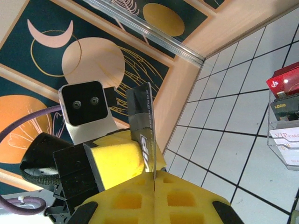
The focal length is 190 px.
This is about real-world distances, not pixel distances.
### how far point column 162, row 88 from point column 190, row 185
760 millimetres

### For this image, determine the depth of point column 162, row 88.
819 millimetres

### distance from camera to point column 276, row 175?
275 millimetres

### How far off is point column 190, row 185 from whoever took this picture?
73 millimetres

### In this picture, how far from the camera is point column 185, row 42?
787 millimetres

### which is nearer, point column 107, row 105 or point column 292, row 97
Point column 107, row 105

### How far is point column 13, row 137 from where the picture was taken?
665 millimetres

### Please compute the straight-line distance between point column 107, row 105 and point column 292, row 97.
236 millimetres

